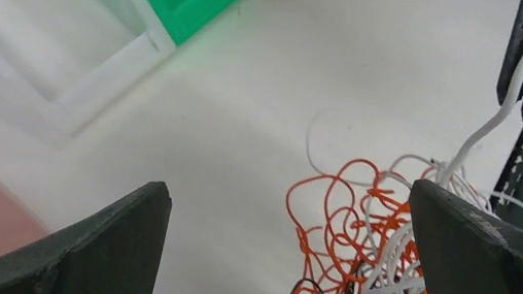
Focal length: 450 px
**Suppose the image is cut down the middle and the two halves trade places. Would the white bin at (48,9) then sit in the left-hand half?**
no

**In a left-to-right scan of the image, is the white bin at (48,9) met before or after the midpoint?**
before

